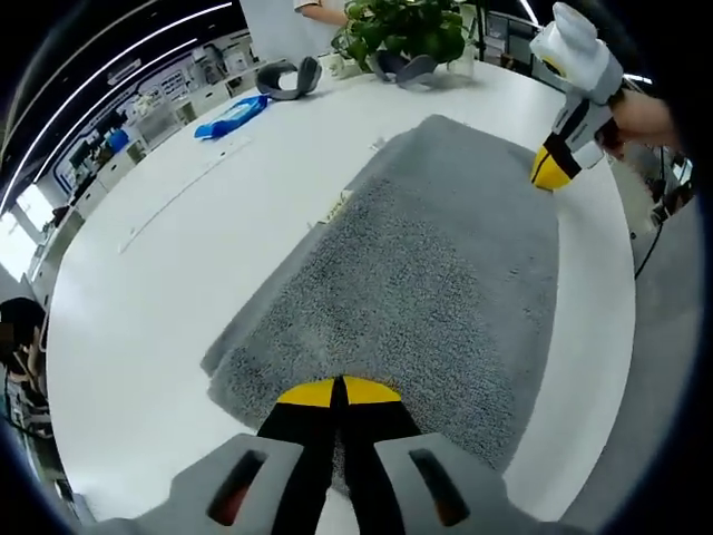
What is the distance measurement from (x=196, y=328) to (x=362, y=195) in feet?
0.54

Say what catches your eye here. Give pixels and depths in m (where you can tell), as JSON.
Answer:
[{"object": "blue packet", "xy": [228, 116], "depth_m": 0.392}, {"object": "white table", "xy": [157, 290], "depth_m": 0.183}, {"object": "grey towel", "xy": [423, 279], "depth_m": 0.132}, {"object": "leafy plant", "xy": [403, 25]}]

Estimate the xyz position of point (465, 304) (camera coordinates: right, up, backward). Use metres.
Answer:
(0.066, -0.019, -0.121)

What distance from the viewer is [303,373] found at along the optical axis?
11.0 centimetres

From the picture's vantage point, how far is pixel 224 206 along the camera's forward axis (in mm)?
231

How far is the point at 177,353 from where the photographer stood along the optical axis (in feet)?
0.47

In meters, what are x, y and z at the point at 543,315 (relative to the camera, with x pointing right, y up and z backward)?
(0.119, -0.027, -0.106)

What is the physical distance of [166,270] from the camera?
195 mm

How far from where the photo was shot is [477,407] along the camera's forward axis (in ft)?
0.30

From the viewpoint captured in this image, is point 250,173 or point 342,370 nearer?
point 342,370

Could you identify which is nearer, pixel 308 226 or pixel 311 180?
pixel 308 226

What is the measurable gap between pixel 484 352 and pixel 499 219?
10.2cm

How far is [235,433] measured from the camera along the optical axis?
0.11 metres

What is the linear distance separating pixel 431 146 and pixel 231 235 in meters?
0.21

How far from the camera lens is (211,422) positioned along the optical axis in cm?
11.5

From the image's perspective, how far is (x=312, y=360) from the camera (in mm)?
114

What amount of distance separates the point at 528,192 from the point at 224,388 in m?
0.28
